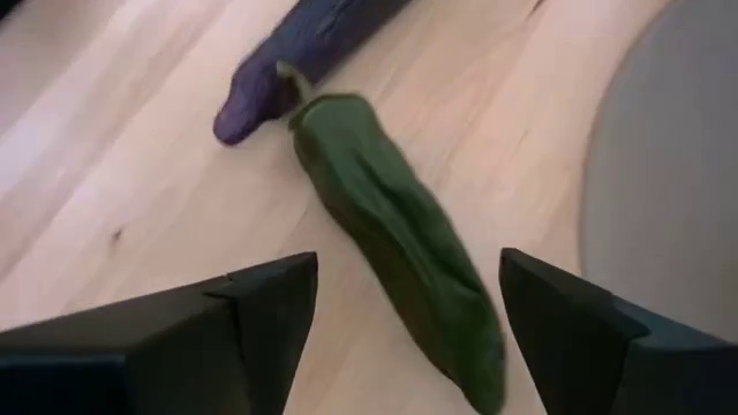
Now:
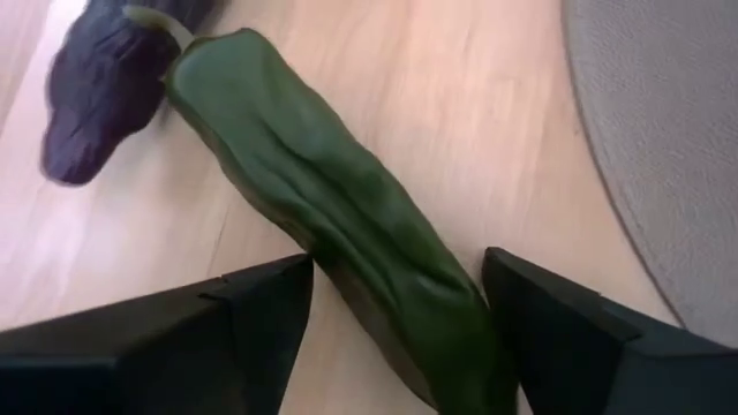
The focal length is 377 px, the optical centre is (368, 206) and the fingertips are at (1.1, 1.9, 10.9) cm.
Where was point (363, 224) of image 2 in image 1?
[418, 243]
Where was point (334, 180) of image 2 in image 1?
[410, 207]
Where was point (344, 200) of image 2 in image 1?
[411, 222]
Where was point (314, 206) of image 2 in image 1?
[388, 223]
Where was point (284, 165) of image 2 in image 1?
[371, 188]
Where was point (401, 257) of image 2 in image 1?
[443, 266]
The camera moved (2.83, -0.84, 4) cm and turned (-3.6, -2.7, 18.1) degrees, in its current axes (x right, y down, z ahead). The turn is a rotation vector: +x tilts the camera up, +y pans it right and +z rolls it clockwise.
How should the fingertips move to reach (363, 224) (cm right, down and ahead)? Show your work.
Same point in image 1: (418, 243)
Lens distortion: small
With the camera's turn undone = (418, 243) rotated by (3.6, 2.7, -18.1) degrees = (441, 200)
Shift in x = 441 − 363 = 78 px
Pixels from centre = 441 − 368 = 73 px
Depth = (focal length × move right − pixels from centre × move ahead) ÷ shift = (377 × 2.83 − 73 × 4) ÷ 78 = (1066.91 − 292) ÷ 78 = 774.91 ÷ 78 = 9.9 cm
Right of the camera = (x − centre x) × depth ÷ focal length = (363 − 368) × 9.9 ÷ 377 = -0.1 cm
Down from the camera = (y − centre y) × depth ÷ focal length = (224 − 206) × 9.9 ÷ 377 = 0.5 cm
From the fingertips = (right, down, depth) − fingertips = (-0.1, 0.5, 9.9) − (1.1, 1.9, 10.9) = (-1.2, -1.4, -1.0) cm
Between the fingers? maybe
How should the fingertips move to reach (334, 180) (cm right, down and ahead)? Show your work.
Same point in image 1: (410, 207)
Lens distortion: small
With the camera's turn undone = (410, 207) rotated by (3.6, 2.7, -18.1) degrees = (422, 168)
Shift in x = 422 − 334 = 88 px
Pixels from centre = 422 − 368 = 54 px
Depth = (focal length × move right − pixels from centre × move ahead) ÷ shift = (377 × 2.83 − 54 × 4) ÷ 88 = (1066.91 − 216) ÷ 88 = 850.91 ÷ 88 = 9.7 cm
Right of the camera = (x − centre x) × depth ÷ focal length = (334 − 368) × 9.7 ÷ 377 = -0.9 cm
Down from the camera = (y − centre y) × depth ÷ focal length = (180 − 206) × 9.7 ÷ 377 = -0.7 cm
From the fingertips = (right, down, depth) − fingertips = (-0.9, -0.7, 9.7) − (1.1, 1.9, 10.9) = (-2.0, -2.6, -1.2) cm
Between the fingers? no
